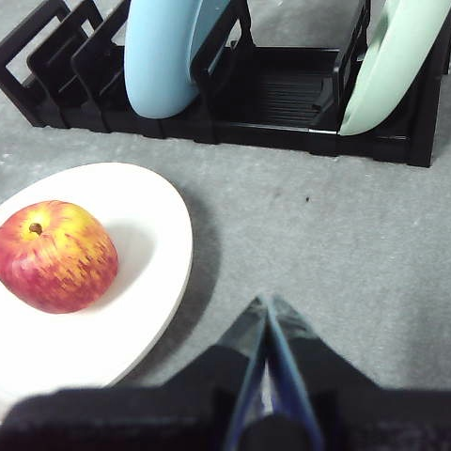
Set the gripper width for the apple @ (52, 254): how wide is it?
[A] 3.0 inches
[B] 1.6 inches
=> A
